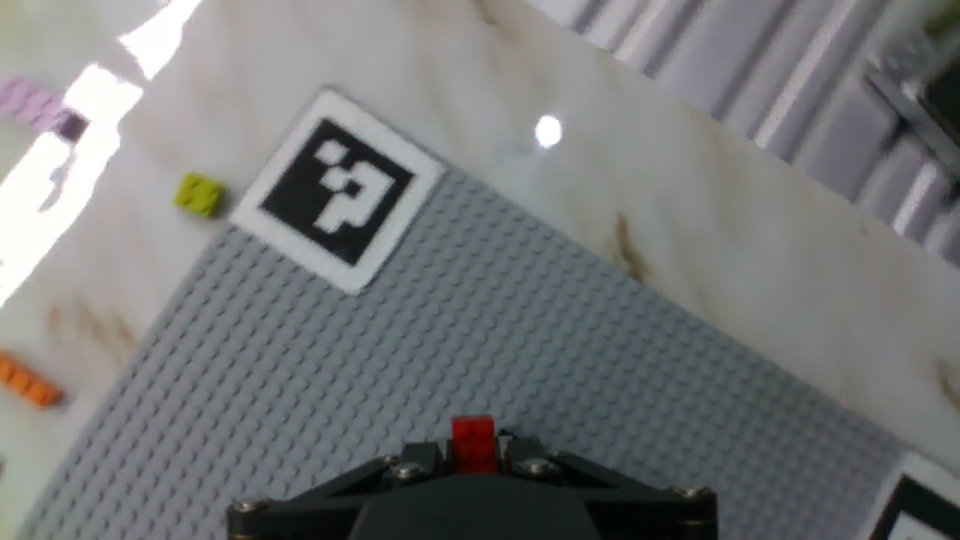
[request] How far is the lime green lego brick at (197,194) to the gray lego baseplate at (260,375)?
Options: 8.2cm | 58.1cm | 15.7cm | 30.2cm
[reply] 8.2cm
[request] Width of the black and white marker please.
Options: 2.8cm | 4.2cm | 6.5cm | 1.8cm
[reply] 6.5cm
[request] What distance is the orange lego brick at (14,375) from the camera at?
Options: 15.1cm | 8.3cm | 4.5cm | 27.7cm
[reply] 27.7cm
